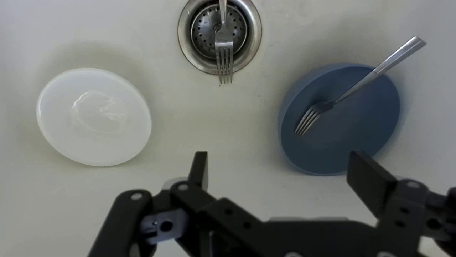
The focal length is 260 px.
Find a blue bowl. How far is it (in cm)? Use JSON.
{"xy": [349, 125], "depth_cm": 41.5}
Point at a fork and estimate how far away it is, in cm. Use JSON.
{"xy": [387, 65], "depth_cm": 32.0}
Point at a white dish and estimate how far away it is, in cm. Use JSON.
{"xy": [94, 117], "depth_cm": 35.0}
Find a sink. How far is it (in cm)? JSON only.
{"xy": [220, 135], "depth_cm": 42.8}
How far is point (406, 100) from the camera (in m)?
0.442
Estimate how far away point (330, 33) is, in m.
0.375
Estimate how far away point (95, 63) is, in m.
0.345
